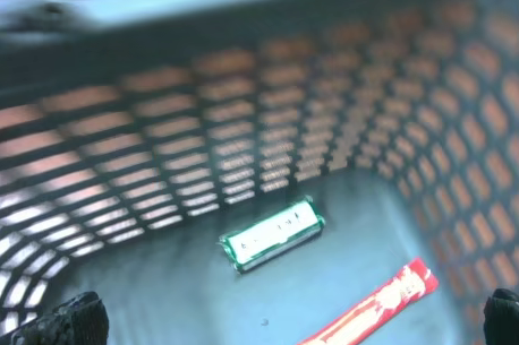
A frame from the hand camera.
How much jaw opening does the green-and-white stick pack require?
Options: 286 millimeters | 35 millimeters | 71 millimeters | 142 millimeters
35 millimeters
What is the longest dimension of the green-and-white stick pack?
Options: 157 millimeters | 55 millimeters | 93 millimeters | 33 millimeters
93 millimeters
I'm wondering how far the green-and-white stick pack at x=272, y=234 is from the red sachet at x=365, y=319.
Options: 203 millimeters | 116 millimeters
116 millimeters
